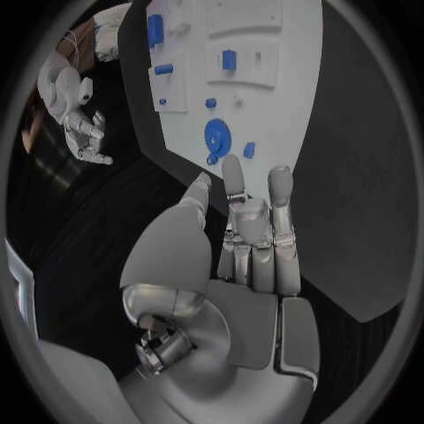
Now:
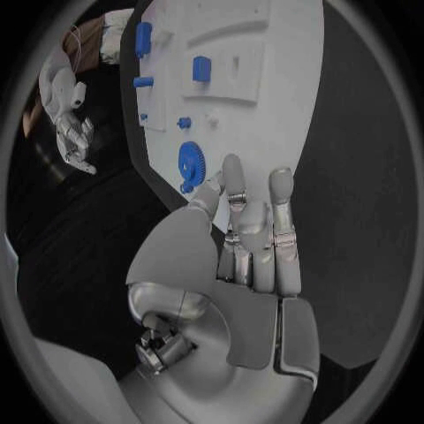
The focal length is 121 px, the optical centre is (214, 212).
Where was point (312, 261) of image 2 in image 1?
[323, 208]
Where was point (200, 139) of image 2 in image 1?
[226, 116]
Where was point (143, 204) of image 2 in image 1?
[156, 190]
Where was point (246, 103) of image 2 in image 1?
[266, 87]
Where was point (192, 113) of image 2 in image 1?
[217, 95]
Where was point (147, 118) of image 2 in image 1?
[166, 103]
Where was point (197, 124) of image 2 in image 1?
[223, 103]
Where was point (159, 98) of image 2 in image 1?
[181, 83]
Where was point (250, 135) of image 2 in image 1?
[270, 111]
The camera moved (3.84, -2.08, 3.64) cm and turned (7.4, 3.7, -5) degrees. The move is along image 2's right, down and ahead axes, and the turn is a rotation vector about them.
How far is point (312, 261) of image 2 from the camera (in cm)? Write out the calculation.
Same point in image 1: (323, 208)
Lens distortion: too large to triangulate
Depth ~ 12.2 cm
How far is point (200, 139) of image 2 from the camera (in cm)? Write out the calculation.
Same point in image 1: (226, 116)
Lens distortion: too large to triangulate
Depth ~ 16.4 cm
